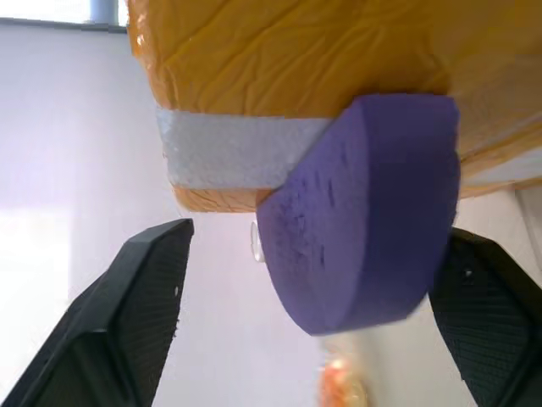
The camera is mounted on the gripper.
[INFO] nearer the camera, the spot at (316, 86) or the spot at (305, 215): spot at (316, 86)
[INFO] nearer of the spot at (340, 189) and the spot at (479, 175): spot at (340, 189)
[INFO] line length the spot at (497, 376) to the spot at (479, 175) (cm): 6.0
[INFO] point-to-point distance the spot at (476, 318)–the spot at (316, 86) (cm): 6.1
